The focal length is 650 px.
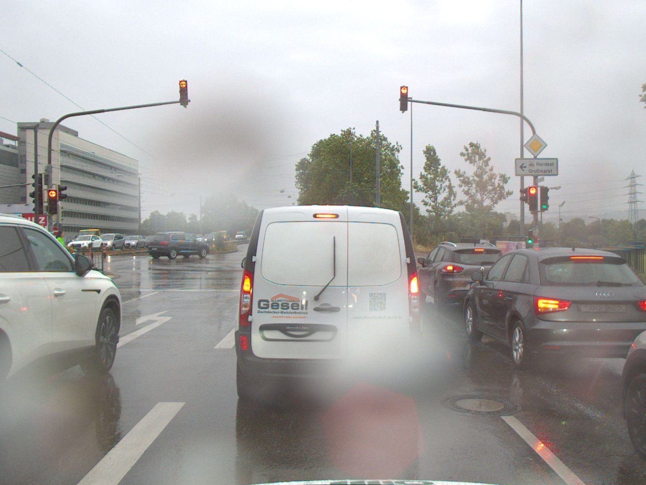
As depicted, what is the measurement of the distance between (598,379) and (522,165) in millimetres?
16819

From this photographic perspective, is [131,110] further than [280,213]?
Yes

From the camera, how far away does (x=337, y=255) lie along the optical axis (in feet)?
18.8

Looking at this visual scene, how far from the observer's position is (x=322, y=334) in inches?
224

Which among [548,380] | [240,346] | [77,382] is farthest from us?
[548,380]

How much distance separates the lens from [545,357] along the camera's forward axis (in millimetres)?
7258

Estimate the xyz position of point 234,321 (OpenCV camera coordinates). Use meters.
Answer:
(-0.77, 0.65, 5.74)

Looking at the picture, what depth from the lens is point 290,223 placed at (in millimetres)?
5824

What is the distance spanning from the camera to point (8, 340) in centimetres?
489

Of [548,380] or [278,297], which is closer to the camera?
[278,297]

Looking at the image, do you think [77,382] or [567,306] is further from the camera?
[567,306]

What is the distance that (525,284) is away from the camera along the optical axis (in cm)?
737

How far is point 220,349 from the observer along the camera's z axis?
5.58m

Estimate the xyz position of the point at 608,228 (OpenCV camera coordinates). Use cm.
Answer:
(988, -44, 2220)

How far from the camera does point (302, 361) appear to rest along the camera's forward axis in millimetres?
5684

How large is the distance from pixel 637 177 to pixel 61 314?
68.2 ft

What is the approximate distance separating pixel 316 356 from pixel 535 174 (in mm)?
19043

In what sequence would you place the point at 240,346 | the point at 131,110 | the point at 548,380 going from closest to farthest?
the point at 240,346
the point at 548,380
the point at 131,110

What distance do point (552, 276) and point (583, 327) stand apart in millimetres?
628

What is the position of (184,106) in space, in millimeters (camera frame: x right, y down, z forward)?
(-4769, -4488, 22686)

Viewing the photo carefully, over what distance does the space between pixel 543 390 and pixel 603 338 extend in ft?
2.87

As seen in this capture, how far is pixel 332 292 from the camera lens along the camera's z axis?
5.74 m

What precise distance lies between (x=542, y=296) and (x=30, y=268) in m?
5.34
